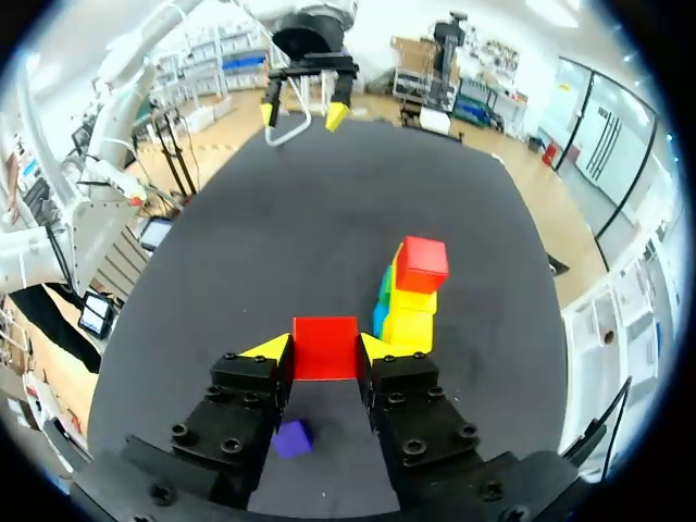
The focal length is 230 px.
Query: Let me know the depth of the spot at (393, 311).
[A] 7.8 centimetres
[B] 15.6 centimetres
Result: [B]
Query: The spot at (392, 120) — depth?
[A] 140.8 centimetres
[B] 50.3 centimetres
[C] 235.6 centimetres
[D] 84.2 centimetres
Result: [C]
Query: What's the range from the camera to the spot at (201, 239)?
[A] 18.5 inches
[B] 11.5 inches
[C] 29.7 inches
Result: [B]
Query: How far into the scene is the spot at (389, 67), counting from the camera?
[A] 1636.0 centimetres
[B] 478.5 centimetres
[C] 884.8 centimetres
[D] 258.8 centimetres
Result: [D]
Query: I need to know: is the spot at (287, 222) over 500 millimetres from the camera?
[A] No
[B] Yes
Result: [A]
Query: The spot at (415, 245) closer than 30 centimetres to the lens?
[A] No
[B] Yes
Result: [B]
